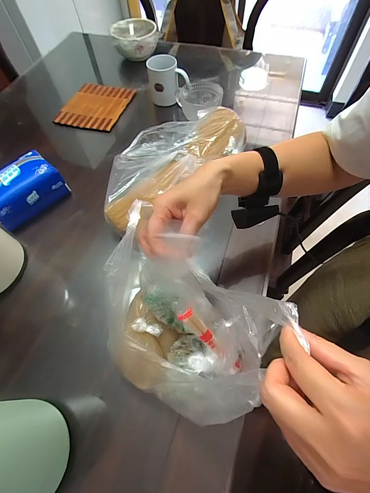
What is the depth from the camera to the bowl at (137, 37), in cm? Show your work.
Edge pixels: (109, 33), (159, 33)
Real size across the view ≈ 17.2 cm
Size in pixels = 159 - 109 = 50 px
Focal length ≈ 250 px
Depth = focal length * real size / size in pixels = 250 * 17.2 / 50 = 86.0 cm
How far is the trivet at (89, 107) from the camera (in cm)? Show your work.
Edge pixels: (53, 122), (135, 91)
Real size across the view ≈ 26.6 cm
Size in pixels = sqrt((135 - 53)^2 + (122 - 91)^2) = 88 px
Depth = focal length * real size / size in pixels = 250 * 26.6 / 88 = 75.6 cm
